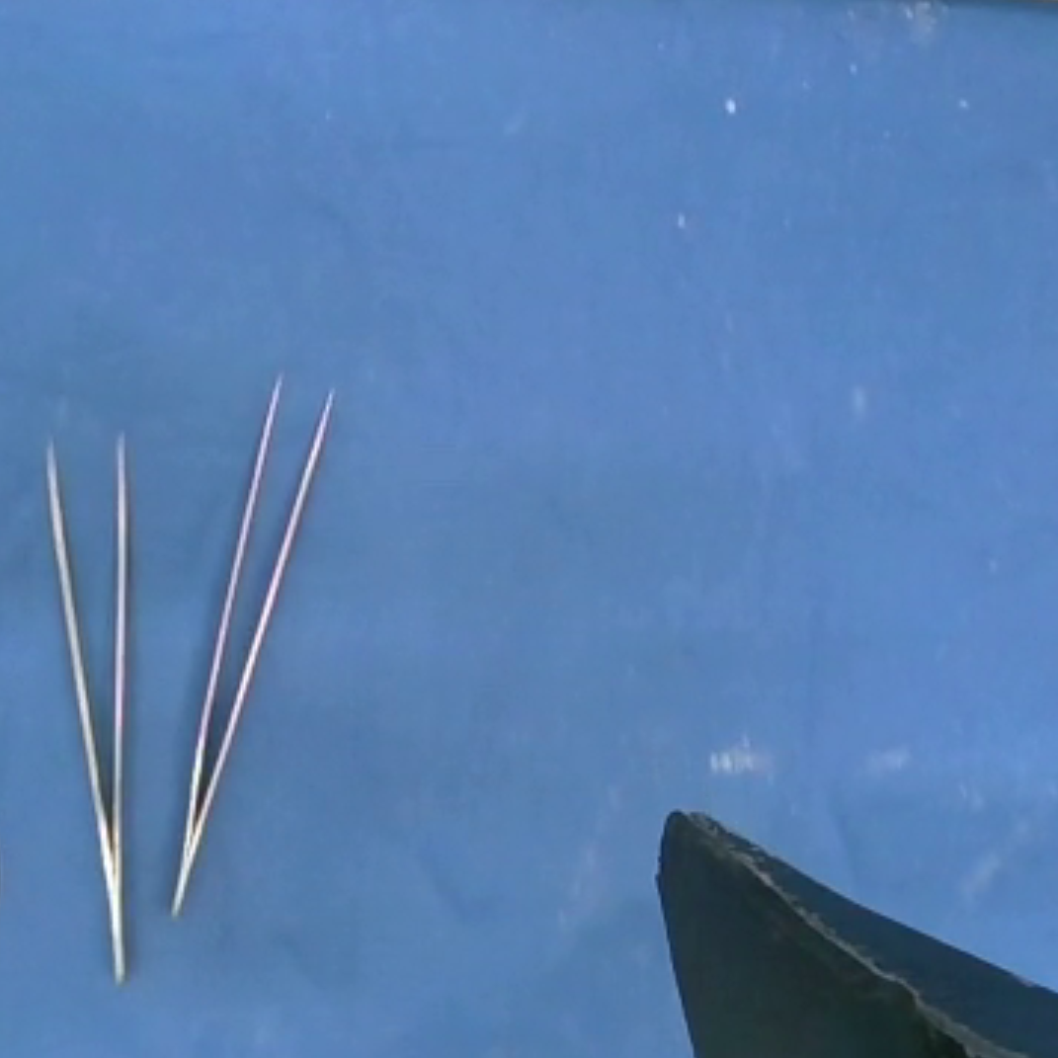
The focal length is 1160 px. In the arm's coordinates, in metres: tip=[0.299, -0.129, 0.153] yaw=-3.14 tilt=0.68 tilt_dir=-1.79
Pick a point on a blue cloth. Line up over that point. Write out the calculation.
Blue cloth: pixel (819, 357)
Going straight down, the gripper lands at: (251, 641)
Offset right in the picture ≈ 0.145 m
Offset up in the picture ≈ 0.071 m
Picture right, in the arm's axes = (cos(yaw), sin(yaw)) = (cos(-3.14), sin(-3.14)) = (-1.000, -0.002)
Picture up, in the arm's axes = (-sin(yaw), cos(yaw)) = (0.002, -1.000)
Move = offset right · picture right + offset up · picture up = 0.145 · (-1.000, -0.002) + 0.071 · (0.002, -1.000) = (-0.145, -0.071) m
Target = tip + move = (0.299, -0.129) + (-0.145, -0.071) = (0.154, -0.200) m
Length of the move = √((-0.145)² + (-0.071)²) = 0.161 m
Lined up before moving (within 0.02 m)? 0.161 ≥ 0.02, so no
